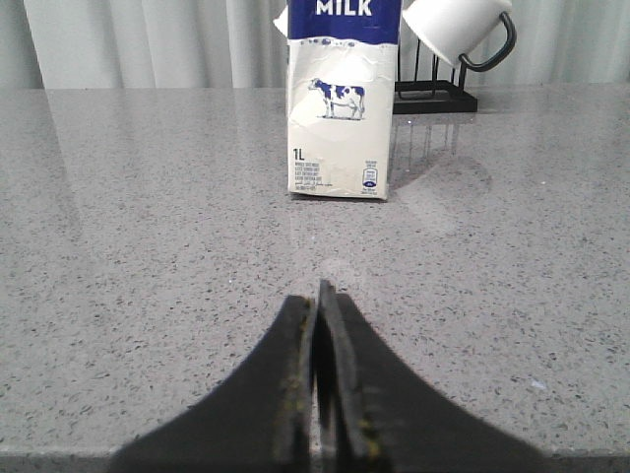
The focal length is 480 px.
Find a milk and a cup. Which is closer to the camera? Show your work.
Milk: pixel (342, 39), depth ≈ 31.3 cm
Cup: pixel (451, 27), depth ≈ 51.9 cm
Depths: 31.3 < 51.9
Closer to the camera: milk
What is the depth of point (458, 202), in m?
0.357
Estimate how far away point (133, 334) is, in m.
0.230
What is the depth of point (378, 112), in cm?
32.9
